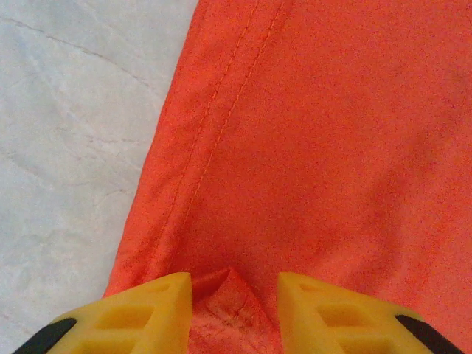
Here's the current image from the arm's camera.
Question: Measured directly from the gripper's fingertips, is the shirt located at 265,162 more than 5.4 centimeters away?
Answer: Nope.

Question: With the t-shirt located at 332,133 held fixed, is a leftward move what the gripper needs to line up with it?
Answer: Nope.

